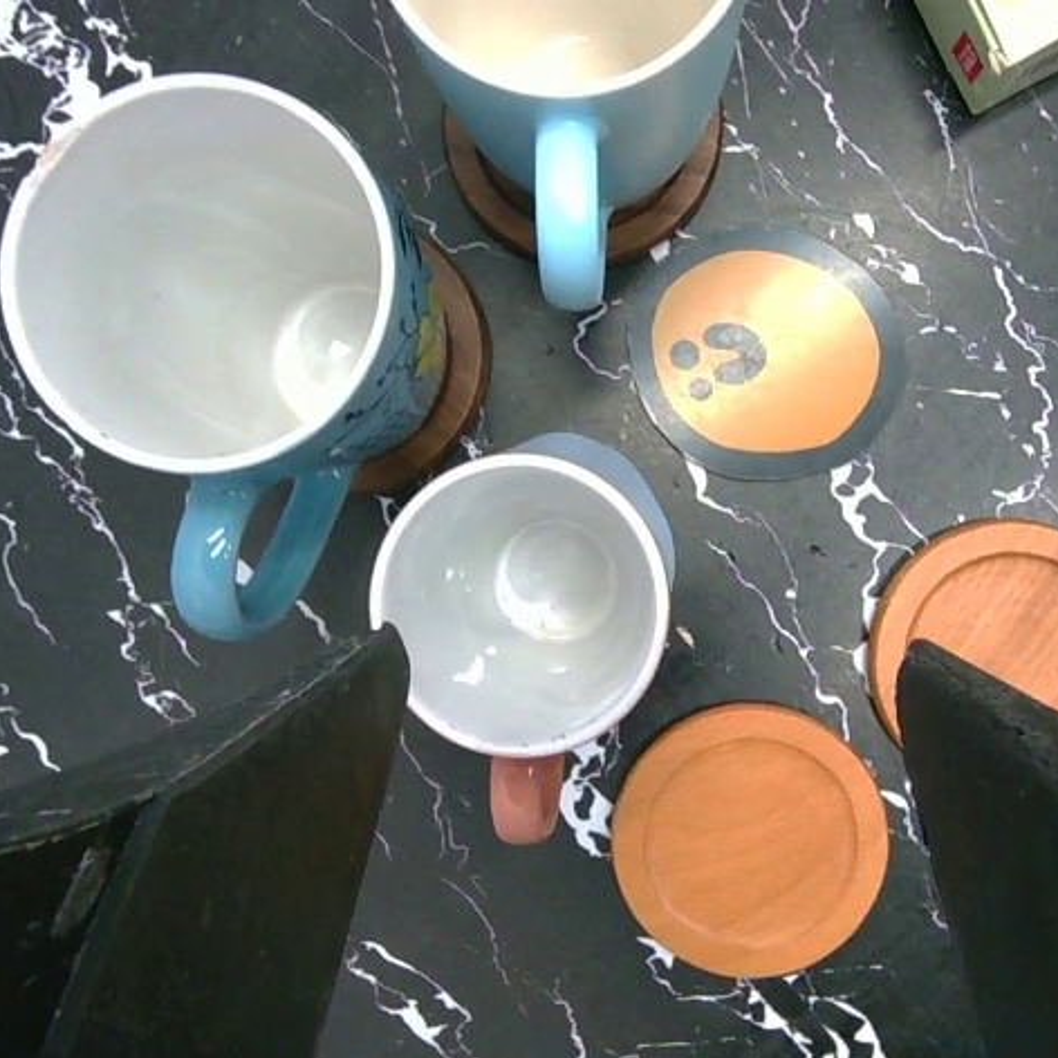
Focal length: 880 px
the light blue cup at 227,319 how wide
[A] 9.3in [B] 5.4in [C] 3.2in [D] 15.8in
C
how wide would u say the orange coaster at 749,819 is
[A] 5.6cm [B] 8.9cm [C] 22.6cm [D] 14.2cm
B
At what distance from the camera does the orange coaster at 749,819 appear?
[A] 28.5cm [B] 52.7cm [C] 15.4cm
A
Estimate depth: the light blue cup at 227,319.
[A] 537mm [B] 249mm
B
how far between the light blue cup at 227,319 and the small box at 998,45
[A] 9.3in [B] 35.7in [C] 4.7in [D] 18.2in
A
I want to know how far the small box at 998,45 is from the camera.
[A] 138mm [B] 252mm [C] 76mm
B
